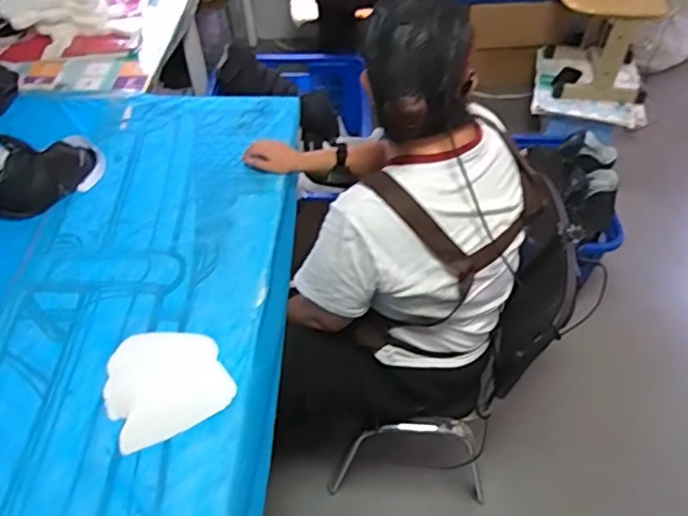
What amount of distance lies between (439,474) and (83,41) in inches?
62.07

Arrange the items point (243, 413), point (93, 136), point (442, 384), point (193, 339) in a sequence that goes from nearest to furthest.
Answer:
point (243, 413)
point (193, 339)
point (442, 384)
point (93, 136)

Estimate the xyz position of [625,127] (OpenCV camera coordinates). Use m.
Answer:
(1.104, -0.512, 2.392)

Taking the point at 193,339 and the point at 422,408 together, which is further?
the point at 422,408

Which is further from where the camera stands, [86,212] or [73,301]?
[86,212]

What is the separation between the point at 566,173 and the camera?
5.860ft

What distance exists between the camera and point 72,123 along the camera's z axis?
1525 millimetres

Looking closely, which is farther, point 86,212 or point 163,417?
point 86,212

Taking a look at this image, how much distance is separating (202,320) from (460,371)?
0.518 meters

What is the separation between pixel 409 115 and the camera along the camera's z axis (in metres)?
0.923

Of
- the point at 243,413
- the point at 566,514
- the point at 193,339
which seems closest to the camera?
the point at 243,413

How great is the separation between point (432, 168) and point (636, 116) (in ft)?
5.782

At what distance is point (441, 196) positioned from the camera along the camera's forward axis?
101.6 centimetres

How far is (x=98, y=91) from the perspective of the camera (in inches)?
64.32

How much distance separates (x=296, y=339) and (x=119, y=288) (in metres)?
0.358

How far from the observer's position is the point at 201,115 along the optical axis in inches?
60.54

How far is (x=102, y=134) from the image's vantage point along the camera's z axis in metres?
1.496

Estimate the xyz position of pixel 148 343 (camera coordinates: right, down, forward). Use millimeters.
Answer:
(-349, 154, 1101)

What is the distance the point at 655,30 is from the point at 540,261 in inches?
66.76

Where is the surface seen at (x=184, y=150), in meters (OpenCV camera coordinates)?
(-0.381, -0.258, 1.477)

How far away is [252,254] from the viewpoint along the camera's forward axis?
1226mm

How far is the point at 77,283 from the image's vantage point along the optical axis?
1.207 metres

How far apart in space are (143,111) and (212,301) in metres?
0.640
